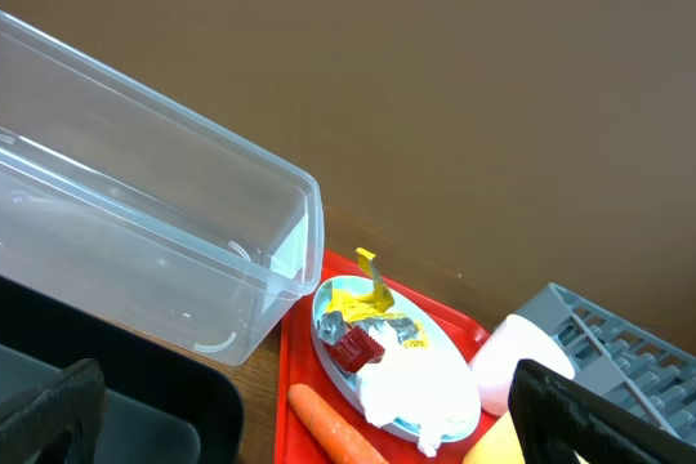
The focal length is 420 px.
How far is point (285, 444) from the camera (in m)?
0.272
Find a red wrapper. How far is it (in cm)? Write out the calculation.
Location: (357, 349)
Opposite edges: (334, 361), (373, 340)
Size in the image = sqrt((373 - 334)^2 + (361 - 340)^2) = 44 px
True size ≈ 3.5 cm
Distance = focal length * true size / size in the image = 420 * 3.5 / 44 = 33.4 cm
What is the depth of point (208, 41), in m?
0.529
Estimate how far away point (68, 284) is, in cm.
26.6
